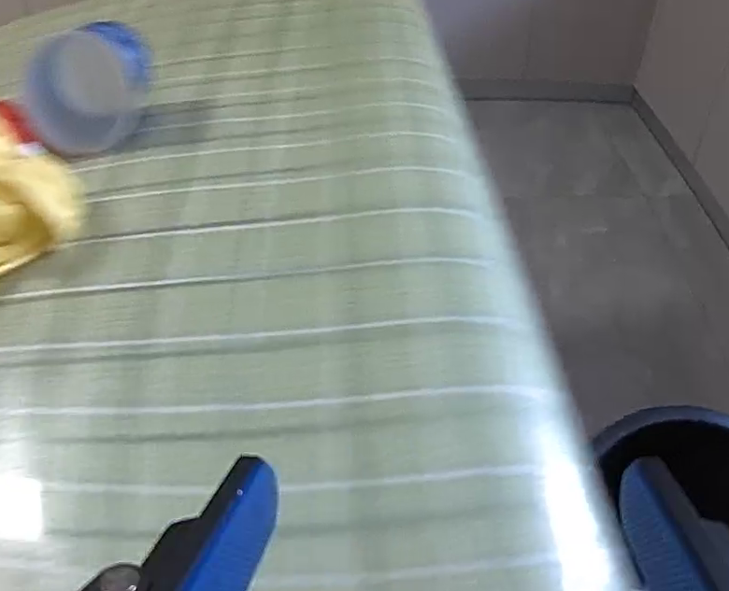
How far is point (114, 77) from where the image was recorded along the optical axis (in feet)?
0.99

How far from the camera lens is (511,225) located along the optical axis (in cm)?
148.7

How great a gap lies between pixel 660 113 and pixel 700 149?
0.27 metres

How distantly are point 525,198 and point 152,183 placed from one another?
1391 mm

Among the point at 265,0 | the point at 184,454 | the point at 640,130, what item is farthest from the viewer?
the point at 640,130

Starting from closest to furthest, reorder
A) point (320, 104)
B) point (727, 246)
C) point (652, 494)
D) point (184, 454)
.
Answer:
point (652, 494), point (184, 454), point (320, 104), point (727, 246)

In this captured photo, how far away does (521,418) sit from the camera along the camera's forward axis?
0.660ft

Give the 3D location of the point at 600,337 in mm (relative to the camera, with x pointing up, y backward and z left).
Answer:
(-96, -1239, -542)

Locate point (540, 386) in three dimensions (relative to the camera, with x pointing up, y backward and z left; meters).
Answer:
(-0.036, -0.215, -0.069)

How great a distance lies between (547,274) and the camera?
4.489ft

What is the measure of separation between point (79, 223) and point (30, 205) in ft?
0.12

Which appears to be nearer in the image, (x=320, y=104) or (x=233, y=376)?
(x=233, y=376)

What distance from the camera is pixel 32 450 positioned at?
200 mm

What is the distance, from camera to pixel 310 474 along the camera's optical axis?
0.627 ft

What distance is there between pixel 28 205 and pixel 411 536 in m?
0.23

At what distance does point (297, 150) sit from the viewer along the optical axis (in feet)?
1.03

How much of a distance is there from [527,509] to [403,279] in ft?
0.36

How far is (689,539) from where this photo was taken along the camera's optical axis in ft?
0.25

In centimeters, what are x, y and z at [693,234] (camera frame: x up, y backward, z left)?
(18.5, -144.4, -93.9)

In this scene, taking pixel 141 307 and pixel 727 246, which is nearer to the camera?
pixel 141 307

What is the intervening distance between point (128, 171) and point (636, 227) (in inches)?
57.70

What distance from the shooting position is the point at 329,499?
0.606 ft

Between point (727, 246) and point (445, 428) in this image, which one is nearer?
point (445, 428)
